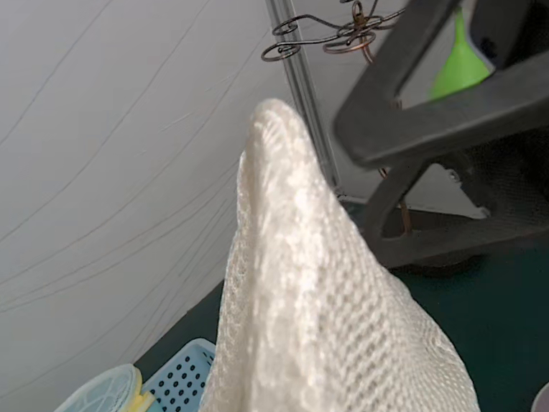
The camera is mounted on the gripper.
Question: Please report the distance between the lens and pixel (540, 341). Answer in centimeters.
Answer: 54.4 cm.

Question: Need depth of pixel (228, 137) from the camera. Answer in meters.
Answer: 0.859 m.

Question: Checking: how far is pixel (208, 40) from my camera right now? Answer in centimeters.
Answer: 80.6 cm.

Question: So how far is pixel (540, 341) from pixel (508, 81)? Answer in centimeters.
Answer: 52.5 cm.

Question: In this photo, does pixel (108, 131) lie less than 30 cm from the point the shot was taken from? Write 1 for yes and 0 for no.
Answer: 0

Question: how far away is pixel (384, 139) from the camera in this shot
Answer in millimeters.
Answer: 119 mm.

